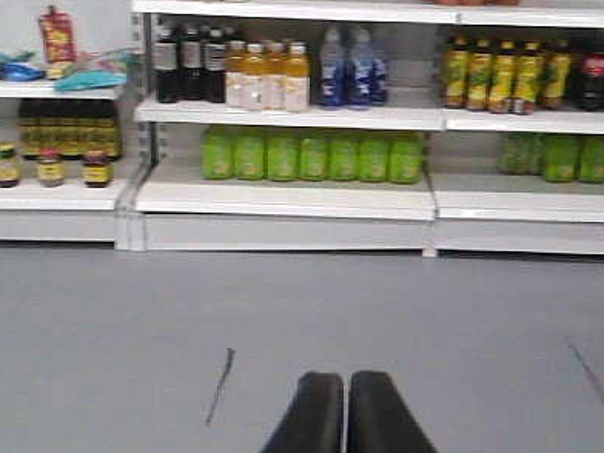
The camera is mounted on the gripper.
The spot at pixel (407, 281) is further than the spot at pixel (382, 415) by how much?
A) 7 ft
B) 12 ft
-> A
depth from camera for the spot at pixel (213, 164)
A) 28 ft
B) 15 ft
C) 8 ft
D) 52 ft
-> C
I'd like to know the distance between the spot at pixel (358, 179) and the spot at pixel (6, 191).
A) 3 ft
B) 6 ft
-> A
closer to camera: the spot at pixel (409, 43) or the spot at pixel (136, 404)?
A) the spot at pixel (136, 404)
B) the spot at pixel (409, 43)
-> A
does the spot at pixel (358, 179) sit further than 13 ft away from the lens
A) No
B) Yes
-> A
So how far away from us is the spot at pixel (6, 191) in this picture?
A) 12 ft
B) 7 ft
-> B
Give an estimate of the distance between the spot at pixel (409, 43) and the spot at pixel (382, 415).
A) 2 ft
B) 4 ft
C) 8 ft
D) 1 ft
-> C
